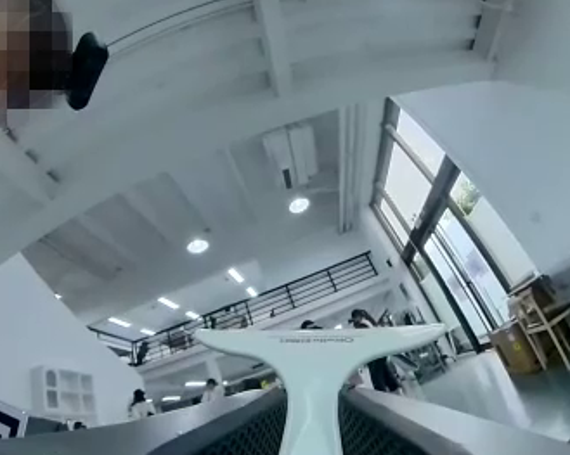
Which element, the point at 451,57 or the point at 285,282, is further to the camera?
the point at 285,282

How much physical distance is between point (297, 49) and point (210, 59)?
56.9 cm

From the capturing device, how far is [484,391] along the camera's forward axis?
1756 mm

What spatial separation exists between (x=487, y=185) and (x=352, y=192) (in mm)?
4031

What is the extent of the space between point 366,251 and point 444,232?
342.8 cm

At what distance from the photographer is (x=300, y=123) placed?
5.099 meters

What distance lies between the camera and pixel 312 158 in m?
5.709

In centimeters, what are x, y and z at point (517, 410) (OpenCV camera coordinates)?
(149.3, 118.0, 105.0)

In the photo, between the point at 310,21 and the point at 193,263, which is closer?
the point at 310,21

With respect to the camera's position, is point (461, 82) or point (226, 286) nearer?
point (461, 82)

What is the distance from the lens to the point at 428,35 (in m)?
1.660

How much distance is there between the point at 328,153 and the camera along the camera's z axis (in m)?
5.835

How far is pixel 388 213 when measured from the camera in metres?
5.945

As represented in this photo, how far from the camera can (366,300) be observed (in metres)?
6.414

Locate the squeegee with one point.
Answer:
(309, 412)

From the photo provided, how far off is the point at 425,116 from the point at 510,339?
9.226ft

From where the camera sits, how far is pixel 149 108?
1.589m

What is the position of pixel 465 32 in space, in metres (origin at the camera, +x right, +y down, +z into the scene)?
(1.465, -1.725, 1.647)
